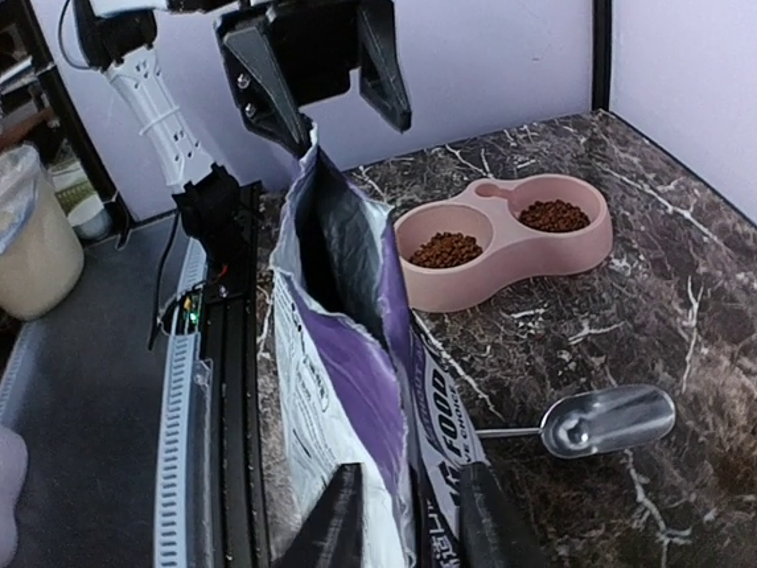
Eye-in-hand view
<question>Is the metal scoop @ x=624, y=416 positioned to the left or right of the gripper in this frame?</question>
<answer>right</answer>
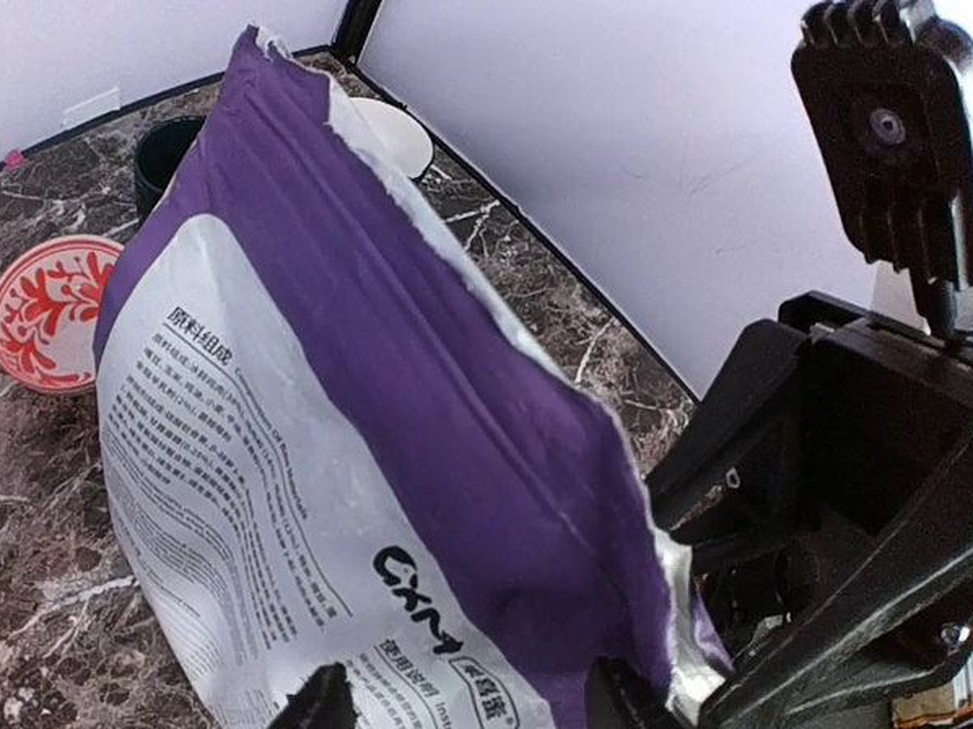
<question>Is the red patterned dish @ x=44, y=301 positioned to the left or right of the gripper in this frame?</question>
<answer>left</answer>
